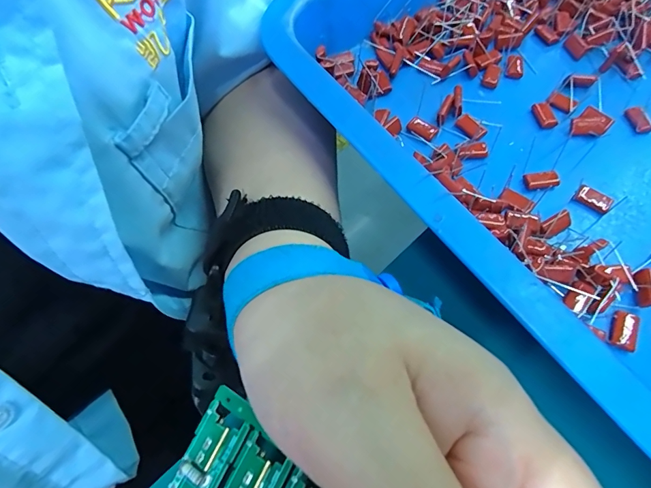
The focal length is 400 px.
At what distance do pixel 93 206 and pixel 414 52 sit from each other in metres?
0.195

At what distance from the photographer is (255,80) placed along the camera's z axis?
242 millimetres

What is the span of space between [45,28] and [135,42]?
0.110 ft

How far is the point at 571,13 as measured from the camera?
24.8 centimetres

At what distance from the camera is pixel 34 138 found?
129mm

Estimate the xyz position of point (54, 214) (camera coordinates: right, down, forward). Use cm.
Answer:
(-9.1, -1.0, 13.9)

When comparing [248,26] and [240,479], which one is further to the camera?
[248,26]

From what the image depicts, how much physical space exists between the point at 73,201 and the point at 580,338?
0.582 feet

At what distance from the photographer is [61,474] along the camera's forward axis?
7.70 inches

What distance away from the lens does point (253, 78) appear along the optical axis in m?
0.242

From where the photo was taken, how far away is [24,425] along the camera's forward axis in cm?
17.4

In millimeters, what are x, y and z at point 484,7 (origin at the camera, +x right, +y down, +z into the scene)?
(101, -150, 253)

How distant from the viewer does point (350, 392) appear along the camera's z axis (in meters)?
0.091

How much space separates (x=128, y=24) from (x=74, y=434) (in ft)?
0.586

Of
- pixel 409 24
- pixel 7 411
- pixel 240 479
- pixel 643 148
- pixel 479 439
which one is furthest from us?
pixel 409 24

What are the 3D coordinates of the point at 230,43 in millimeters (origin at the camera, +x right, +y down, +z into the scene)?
(-50, -106, 217)

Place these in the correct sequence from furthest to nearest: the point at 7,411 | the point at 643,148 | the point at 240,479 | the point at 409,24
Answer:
the point at 409,24, the point at 643,148, the point at 7,411, the point at 240,479

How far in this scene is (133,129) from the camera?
15.5cm

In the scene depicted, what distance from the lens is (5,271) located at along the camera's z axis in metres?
0.150

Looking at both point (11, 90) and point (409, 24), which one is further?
point (409, 24)

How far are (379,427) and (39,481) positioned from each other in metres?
0.186

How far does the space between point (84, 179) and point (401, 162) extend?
0.117 meters

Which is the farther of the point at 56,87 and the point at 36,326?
the point at 36,326
